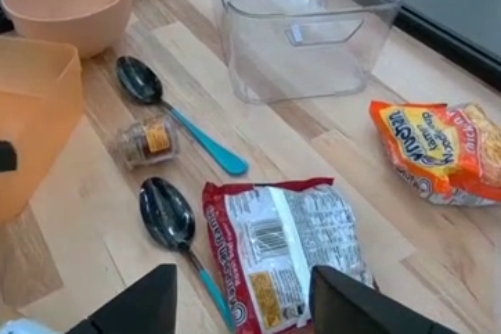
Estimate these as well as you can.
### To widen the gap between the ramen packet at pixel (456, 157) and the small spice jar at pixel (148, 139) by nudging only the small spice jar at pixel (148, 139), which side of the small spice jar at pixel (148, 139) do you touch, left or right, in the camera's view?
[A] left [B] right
[B]

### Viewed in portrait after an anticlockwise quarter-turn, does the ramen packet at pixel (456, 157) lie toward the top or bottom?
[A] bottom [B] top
[B]

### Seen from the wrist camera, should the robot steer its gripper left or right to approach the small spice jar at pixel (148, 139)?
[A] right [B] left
[B]

